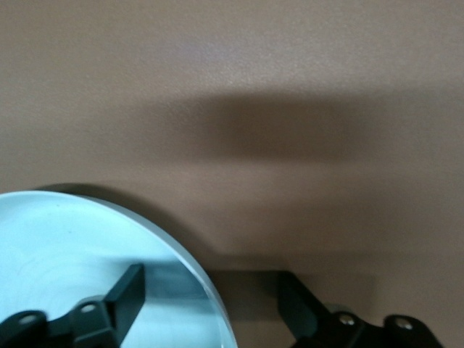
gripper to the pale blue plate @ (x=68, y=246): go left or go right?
left
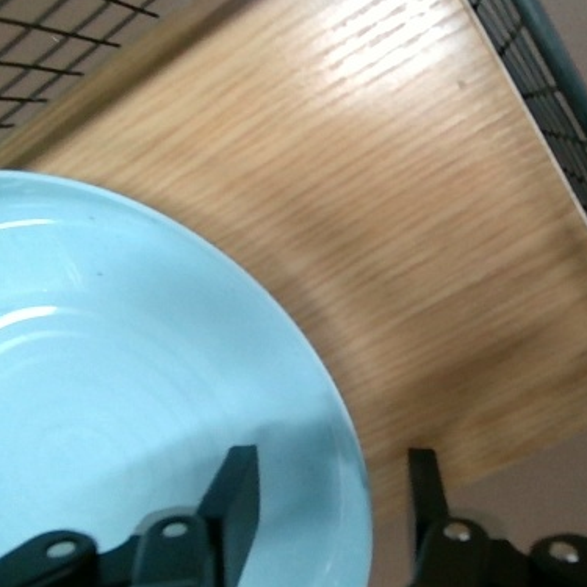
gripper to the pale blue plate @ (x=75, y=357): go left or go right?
left
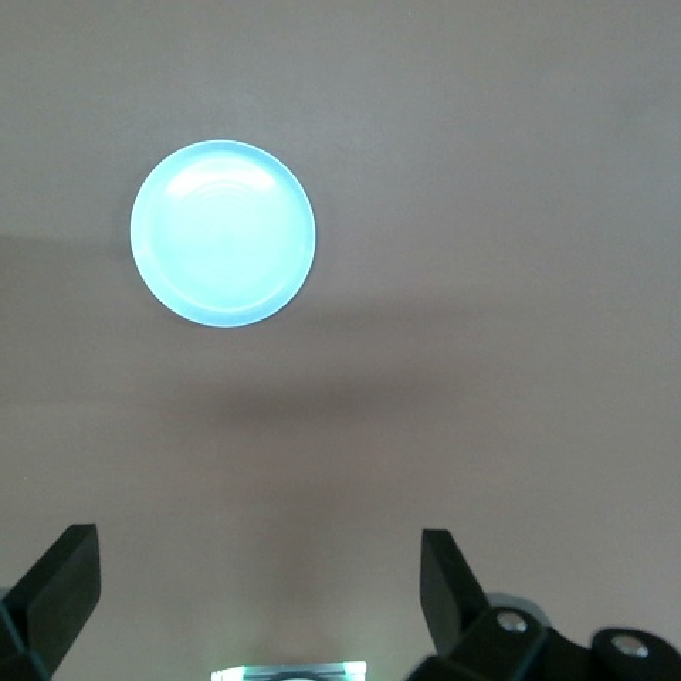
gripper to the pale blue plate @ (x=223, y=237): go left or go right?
left
